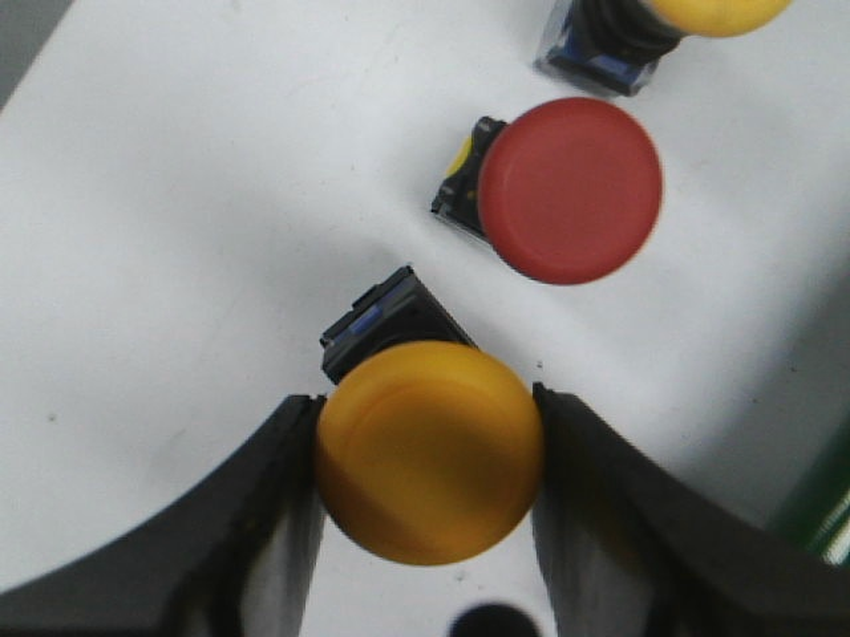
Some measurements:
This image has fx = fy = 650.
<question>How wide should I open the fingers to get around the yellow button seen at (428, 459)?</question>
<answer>I'd say 3.9 centimeters.</answer>
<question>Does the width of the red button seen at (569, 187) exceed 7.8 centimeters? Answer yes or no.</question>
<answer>No.</answer>
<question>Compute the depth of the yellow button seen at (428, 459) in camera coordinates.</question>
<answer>Approximately 10.9 centimeters.</answer>
